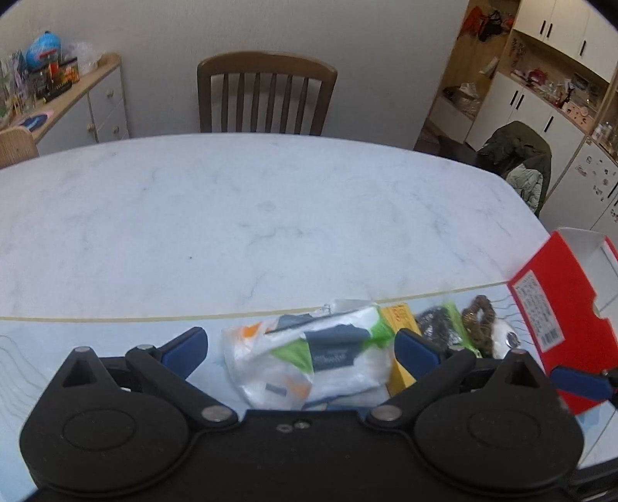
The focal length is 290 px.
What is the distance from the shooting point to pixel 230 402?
189 mm

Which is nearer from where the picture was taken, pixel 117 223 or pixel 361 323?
pixel 361 323

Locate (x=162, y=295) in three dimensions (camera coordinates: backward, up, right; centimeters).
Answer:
(-23.2, -2.8, -12.4)

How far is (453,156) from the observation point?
1268 mm

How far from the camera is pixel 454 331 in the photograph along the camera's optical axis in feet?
0.766

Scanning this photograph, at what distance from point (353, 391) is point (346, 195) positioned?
243 millimetres

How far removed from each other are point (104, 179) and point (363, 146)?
1.321ft

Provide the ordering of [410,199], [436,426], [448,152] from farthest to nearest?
[448,152] > [410,199] > [436,426]

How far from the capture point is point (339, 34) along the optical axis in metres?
0.788

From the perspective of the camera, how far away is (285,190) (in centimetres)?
34.3

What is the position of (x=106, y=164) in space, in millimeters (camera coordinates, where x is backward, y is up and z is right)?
(-328, 144, -285)

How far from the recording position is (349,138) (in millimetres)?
1178

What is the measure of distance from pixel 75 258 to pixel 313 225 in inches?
10.43

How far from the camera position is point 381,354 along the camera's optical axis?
0.203 metres

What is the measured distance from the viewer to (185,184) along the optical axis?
12.72 inches

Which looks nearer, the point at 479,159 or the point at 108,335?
the point at 108,335

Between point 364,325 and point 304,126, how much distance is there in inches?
37.84

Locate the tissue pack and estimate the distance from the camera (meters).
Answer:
[309, 355], 0.172 meters
